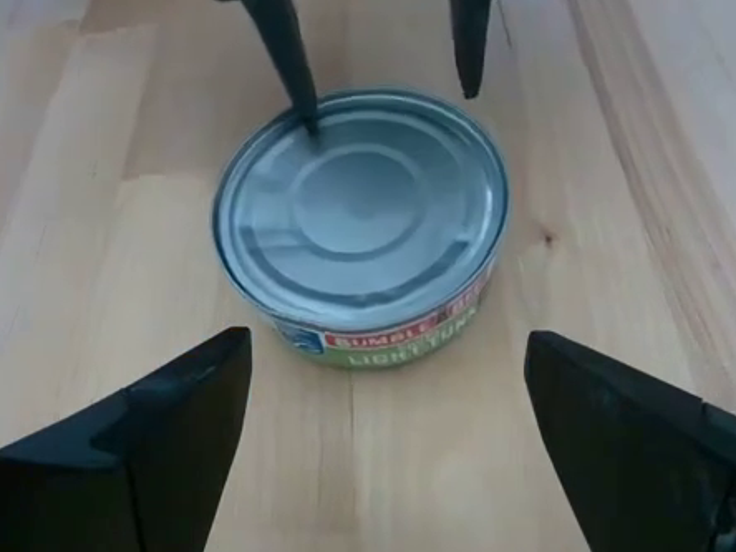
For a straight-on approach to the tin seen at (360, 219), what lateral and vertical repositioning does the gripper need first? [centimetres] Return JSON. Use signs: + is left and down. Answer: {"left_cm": 0.2, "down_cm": -1.6}
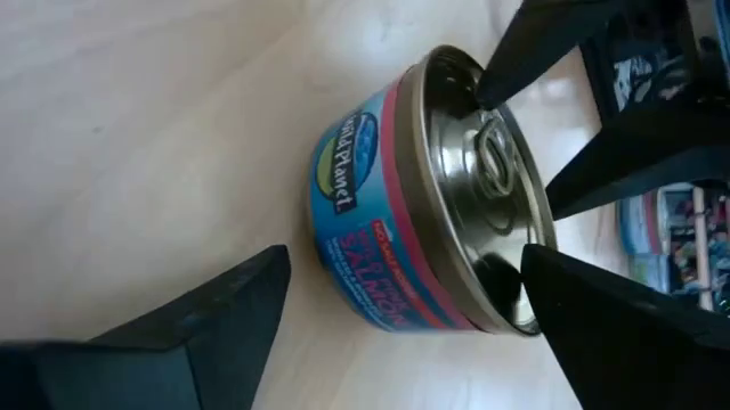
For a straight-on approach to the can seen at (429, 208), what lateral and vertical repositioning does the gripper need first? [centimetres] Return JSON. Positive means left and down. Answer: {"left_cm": -0.4, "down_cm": -2.5}
